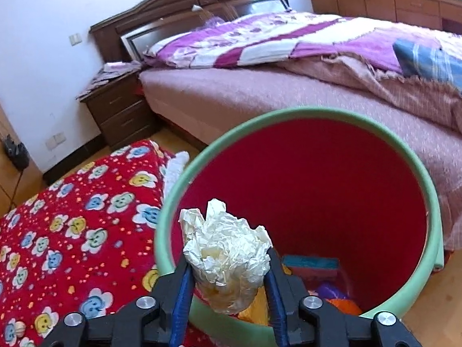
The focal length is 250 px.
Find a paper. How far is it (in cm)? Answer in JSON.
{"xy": [228, 258], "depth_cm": 10.8}
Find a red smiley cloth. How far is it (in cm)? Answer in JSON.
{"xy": [76, 247], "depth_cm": 24.0}
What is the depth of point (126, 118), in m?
1.60
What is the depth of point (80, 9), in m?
1.25
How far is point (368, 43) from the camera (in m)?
0.76
